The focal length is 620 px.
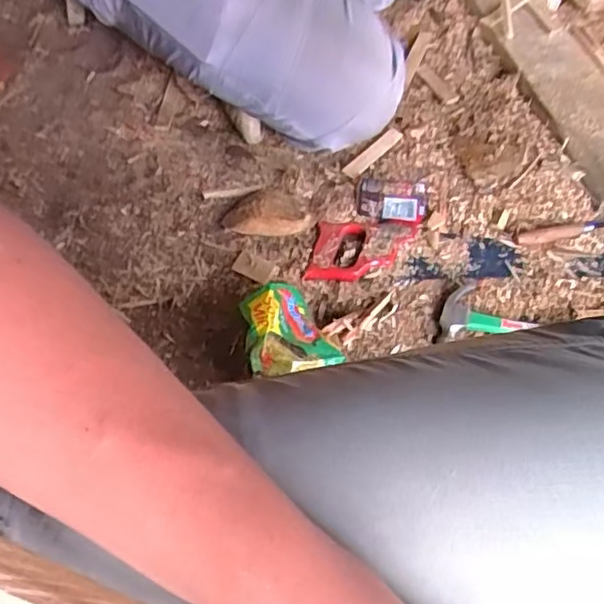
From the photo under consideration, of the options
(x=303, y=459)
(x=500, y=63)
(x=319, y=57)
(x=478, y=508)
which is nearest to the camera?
(x=478, y=508)

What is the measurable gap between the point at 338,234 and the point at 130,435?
62.9 centimetres

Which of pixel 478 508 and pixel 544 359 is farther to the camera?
pixel 544 359

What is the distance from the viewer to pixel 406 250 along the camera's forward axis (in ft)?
2.591

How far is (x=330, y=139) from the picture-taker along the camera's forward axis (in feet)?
2.634

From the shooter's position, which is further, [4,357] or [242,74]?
[242,74]

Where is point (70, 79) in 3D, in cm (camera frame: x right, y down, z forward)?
(-35.8, -34.1, 102.0)

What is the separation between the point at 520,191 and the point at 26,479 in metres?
0.755

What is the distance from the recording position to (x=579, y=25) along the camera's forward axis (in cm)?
107.5

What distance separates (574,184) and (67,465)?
0.783 metres

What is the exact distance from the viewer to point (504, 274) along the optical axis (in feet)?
2.556

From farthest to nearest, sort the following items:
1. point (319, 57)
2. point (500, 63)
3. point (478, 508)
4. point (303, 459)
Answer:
1. point (500, 63)
2. point (319, 57)
3. point (303, 459)
4. point (478, 508)

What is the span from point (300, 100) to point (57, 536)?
630 millimetres

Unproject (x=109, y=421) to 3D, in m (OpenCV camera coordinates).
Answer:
(-0.064, 0.040, 0.206)

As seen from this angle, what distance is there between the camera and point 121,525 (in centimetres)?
21.0

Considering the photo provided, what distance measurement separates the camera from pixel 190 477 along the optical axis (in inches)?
7.89

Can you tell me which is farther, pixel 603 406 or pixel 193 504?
pixel 603 406

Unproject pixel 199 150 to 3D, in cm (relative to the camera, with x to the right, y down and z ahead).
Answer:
(-14.6, -21.6, 92.6)

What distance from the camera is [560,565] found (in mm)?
211

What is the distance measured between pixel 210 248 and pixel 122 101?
1.121 feet

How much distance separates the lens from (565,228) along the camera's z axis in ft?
2.601

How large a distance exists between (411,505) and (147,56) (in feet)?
3.152

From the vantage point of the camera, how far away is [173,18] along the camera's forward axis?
89.1cm
